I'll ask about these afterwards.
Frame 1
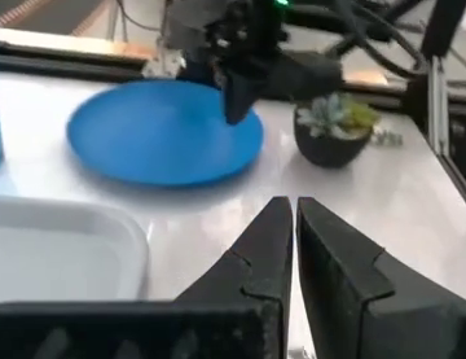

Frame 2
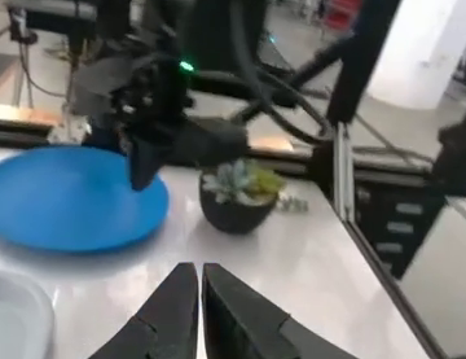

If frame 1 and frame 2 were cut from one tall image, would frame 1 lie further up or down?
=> Down
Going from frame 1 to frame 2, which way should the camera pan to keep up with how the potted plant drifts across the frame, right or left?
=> Left
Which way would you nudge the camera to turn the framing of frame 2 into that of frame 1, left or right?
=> Left
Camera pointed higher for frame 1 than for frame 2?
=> No
